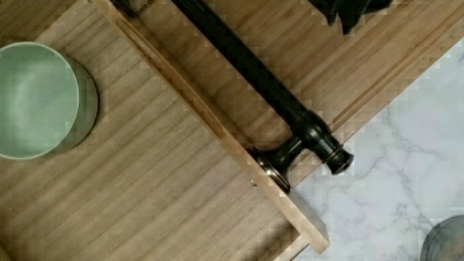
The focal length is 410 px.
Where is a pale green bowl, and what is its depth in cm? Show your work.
Pixel: (27, 99)
Edges: (34, 42), (34, 158)
Size in pixels = 158 − 42 = 116 px
Real size ≈ 11.4 cm
Depth = focal length × real size ÷ size in pixels = 410 × 11.4 ÷ 116 = 40.3 cm
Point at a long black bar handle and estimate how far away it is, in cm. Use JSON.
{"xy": [237, 56], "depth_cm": 37.5}
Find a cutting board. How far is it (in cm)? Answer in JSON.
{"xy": [384, 54], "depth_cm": 43.5}
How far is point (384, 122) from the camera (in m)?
0.444
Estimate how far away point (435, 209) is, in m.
0.427
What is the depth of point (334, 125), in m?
0.433
